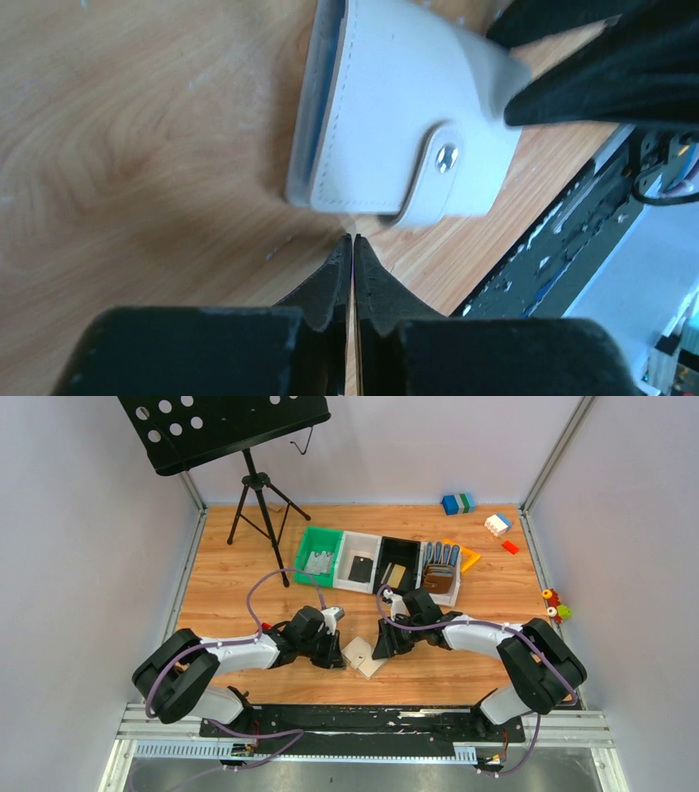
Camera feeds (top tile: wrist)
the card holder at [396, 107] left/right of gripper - Right.
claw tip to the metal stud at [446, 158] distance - 5 cm.
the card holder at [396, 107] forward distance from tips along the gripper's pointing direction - 2 cm.
